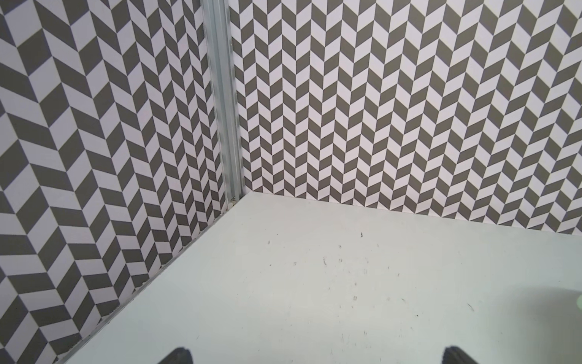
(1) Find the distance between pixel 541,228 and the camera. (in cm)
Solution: 44.6cm.
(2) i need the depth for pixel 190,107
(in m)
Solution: 0.460m.
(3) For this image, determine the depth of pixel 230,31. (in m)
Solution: 0.494m.
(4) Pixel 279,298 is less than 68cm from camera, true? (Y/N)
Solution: Y.
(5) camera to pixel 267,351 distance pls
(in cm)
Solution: 22.2cm.
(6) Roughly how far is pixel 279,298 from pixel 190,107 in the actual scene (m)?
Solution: 0.339m.
